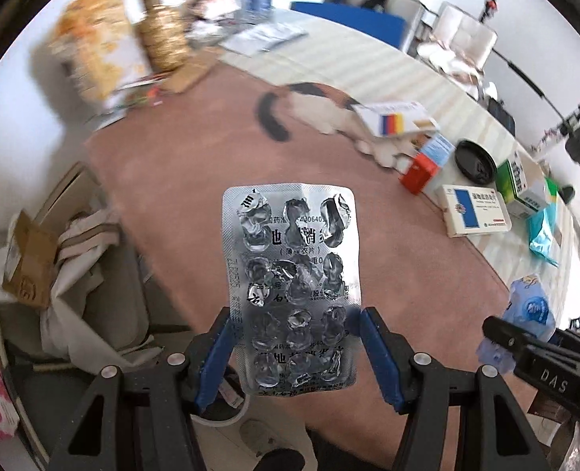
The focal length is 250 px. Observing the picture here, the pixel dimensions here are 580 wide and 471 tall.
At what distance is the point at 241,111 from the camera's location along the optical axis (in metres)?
0.335

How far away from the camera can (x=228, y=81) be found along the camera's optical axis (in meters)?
0.365

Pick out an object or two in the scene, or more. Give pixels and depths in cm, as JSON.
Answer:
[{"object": "table", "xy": [201, 184], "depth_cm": 28.9}, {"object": "lined bin", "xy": [224, 401], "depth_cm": 65.2}, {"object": "empty blister pack", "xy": [292, 287], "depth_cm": 11.1}]

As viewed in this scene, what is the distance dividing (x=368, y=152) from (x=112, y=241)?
0.601 meters

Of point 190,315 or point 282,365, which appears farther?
point 190,315

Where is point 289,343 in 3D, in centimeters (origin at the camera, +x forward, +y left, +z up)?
(10.9, 0.1, -5.2)

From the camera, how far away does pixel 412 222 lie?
0.279m

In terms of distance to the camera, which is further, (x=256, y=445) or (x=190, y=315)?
(x=256, y=445)

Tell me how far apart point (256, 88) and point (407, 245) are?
0.337m

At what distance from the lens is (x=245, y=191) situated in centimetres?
11.6

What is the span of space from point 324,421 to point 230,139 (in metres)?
0.369

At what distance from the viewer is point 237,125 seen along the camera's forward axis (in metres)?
0.324

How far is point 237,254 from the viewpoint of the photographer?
111mm

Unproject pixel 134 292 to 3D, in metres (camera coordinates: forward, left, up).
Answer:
(0.518, 0.395, -0.138)

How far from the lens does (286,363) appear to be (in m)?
0.111

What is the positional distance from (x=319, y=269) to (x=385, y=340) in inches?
1.79

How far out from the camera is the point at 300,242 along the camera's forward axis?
0.115 meters

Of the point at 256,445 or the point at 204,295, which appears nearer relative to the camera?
the point at 204,295
